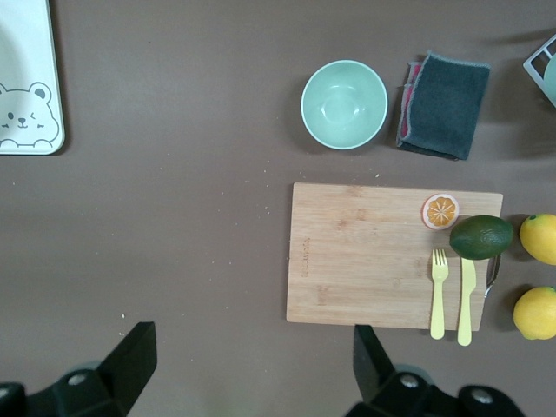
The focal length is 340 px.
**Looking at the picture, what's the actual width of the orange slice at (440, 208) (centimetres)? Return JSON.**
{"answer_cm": 5.6}

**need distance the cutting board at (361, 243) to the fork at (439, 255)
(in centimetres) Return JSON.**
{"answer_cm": 12.4}

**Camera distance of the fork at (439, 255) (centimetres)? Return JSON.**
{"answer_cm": 53.5}

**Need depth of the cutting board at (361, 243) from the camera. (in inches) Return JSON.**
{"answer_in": 21.3}

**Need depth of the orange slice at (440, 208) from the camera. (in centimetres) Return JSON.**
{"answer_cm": 52.0}

